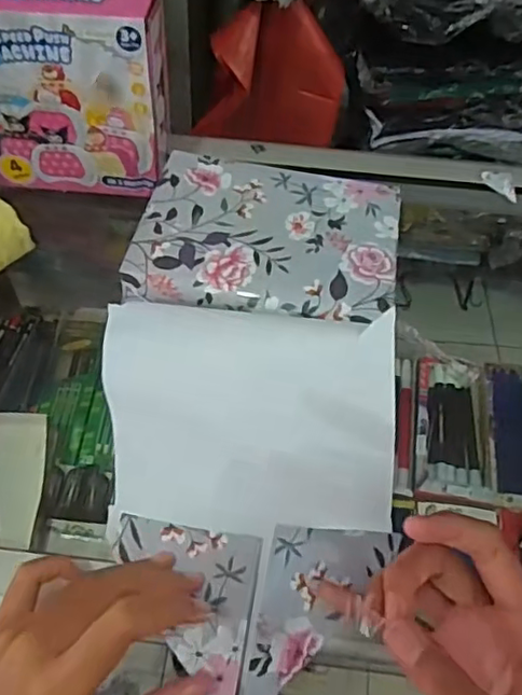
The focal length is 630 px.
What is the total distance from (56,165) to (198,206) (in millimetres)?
158

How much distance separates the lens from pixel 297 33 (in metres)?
1.061

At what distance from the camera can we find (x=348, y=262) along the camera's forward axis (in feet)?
1.149

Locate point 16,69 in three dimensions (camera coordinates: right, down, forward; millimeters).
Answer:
(-160, -183, 403)

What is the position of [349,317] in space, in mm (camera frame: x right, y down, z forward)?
(46, -16, 334)

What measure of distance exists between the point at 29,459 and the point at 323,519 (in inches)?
11.46

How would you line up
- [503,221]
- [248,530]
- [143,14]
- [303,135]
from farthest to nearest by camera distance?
[503,221], [303,135], [143,14], [248,530]

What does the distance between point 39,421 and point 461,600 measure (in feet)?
1.216

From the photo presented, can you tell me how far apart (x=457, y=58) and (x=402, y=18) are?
0.479ft

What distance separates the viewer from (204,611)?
0.272 metres

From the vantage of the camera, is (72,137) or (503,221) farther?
(503,221)

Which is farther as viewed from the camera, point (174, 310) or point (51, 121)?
point (51, 121)

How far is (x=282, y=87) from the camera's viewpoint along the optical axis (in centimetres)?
111.1

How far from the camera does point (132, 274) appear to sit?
34.6 centimetres

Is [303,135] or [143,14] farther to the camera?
[303,135]

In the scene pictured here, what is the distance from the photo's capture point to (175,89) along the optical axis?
1082 millimetres

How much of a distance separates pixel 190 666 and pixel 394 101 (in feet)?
3.664

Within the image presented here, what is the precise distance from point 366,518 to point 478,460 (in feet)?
1.042

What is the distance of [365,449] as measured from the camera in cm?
32.3

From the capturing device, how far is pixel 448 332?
1.819m

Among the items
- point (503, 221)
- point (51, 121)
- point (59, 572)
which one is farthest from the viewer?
point (503, 221)

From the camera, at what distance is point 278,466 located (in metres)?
0.332

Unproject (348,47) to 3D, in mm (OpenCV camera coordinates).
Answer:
(172, -587, 1231)
